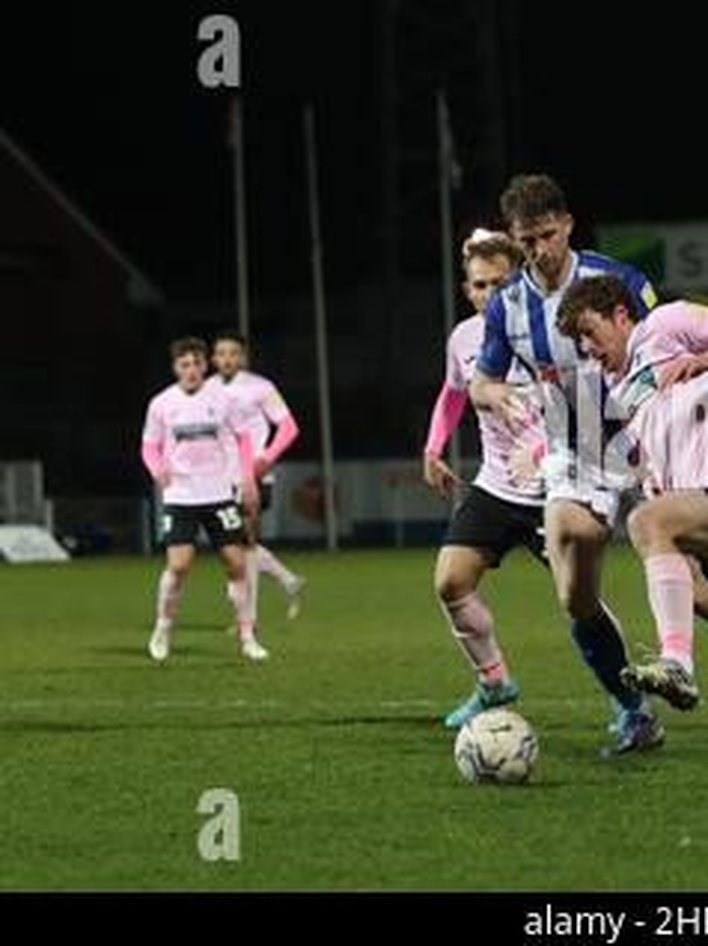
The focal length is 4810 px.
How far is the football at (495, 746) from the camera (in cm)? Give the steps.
Edge pixels: (453, 746), (539, 746)
Physical size ≈ 31.5 cm
Size in the image = 539 - 453 = 86 px
Depth = focal length · physical size / size in the image = 4810 · 31.5 / 86 = 1761.8 cm
